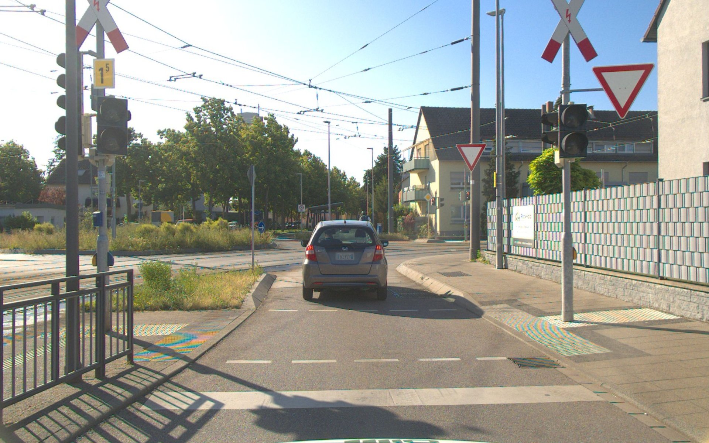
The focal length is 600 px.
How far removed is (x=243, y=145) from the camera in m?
67.1

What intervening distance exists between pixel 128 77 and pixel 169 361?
13.1 ft

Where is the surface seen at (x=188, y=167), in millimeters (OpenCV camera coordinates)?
(-17337, -4895, 60002)

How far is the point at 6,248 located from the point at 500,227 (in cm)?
2091

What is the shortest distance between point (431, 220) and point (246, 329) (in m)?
46.6

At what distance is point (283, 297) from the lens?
12.1m

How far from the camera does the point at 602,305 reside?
32.3 ft

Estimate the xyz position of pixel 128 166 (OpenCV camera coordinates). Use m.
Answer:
(-24.17, -5.13, 62.08)

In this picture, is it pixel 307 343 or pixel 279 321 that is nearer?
pixel 307 343

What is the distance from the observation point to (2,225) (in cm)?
5136

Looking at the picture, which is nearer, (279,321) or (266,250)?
(279,321)

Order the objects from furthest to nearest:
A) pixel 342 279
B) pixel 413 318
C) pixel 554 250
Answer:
pixel 554 250, pixel 342 279, pixel 413 318

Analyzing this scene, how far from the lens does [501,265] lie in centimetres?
1645

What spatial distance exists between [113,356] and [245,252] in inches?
853

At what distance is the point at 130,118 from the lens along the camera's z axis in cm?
814

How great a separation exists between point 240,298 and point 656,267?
7.11 metres

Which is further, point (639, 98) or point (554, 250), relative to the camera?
point (554, 250)

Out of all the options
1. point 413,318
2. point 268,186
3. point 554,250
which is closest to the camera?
point 413,318

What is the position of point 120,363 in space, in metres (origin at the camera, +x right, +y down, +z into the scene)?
(-2.60, 1.51, 6.47)

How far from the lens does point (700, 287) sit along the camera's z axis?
8.27m

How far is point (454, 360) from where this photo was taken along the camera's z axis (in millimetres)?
6753

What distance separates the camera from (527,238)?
1493 centimetres

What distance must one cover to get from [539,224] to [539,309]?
186 inches
